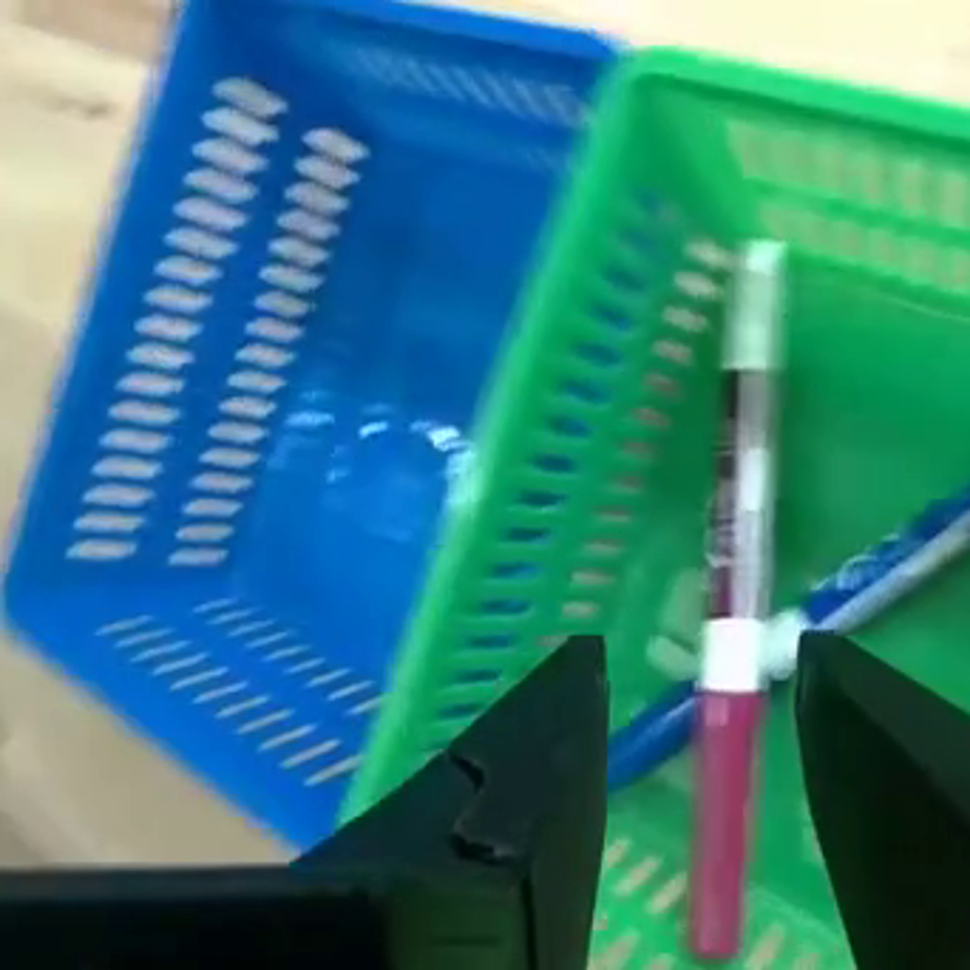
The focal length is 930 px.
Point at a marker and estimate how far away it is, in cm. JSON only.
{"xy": [730, 707], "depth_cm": 16.8}
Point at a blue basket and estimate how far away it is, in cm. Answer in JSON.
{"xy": [364, 126], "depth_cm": 22.9}
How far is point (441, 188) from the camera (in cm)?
23.0
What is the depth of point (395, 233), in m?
0.24
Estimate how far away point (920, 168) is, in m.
0.14
